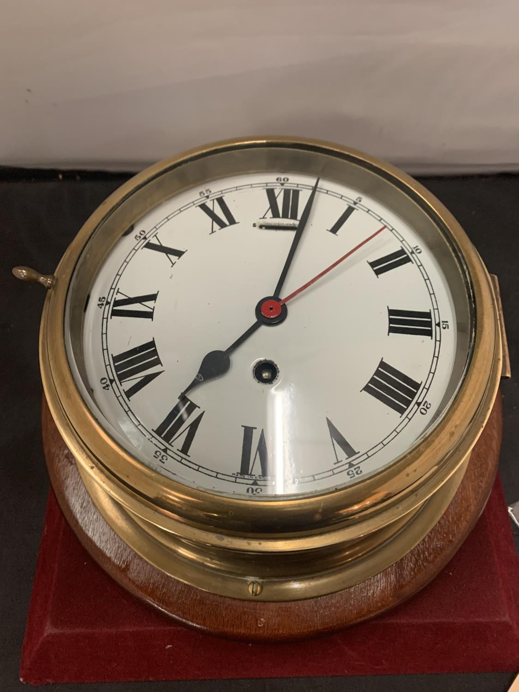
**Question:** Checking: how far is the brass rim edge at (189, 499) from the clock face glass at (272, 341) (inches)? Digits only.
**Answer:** 4.0

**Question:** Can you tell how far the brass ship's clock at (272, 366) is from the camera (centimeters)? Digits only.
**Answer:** 48.6

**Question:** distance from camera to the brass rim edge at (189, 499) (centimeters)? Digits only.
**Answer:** 44.1

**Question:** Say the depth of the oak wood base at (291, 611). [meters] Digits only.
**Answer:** 0.506

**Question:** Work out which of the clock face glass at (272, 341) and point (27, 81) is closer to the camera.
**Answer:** clock face glass at (272, 341)

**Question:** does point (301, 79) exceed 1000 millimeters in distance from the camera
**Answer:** No.

